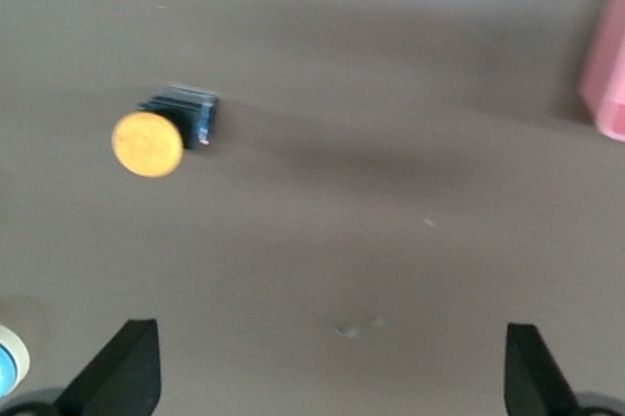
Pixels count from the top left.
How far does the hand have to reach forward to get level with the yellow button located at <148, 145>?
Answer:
7.1 inches
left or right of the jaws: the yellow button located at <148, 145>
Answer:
left
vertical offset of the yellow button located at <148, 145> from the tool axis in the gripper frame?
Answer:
1.1 inches up
